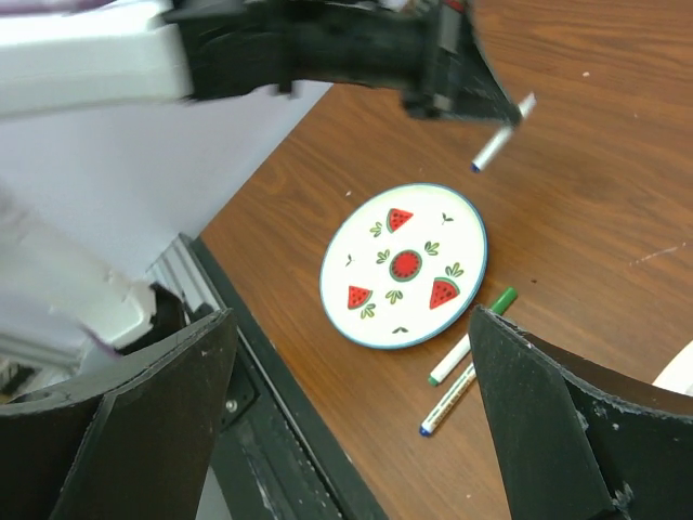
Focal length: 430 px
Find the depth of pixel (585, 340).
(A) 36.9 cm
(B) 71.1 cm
A

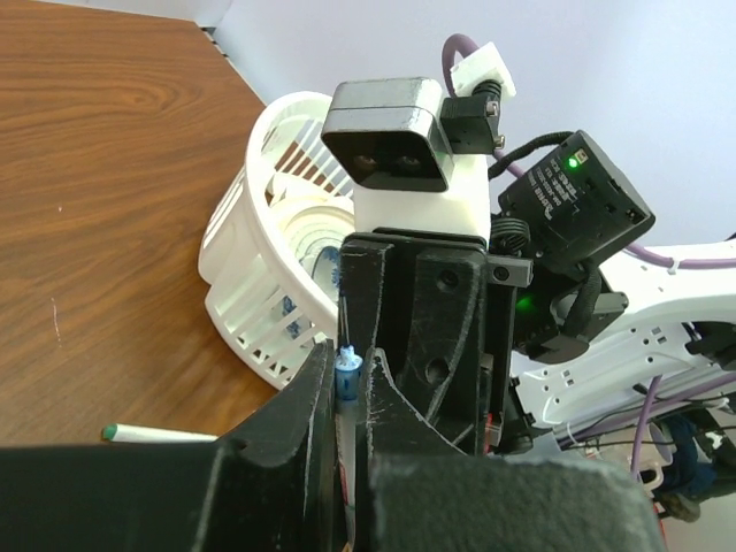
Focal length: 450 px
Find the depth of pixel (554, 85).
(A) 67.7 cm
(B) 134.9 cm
A

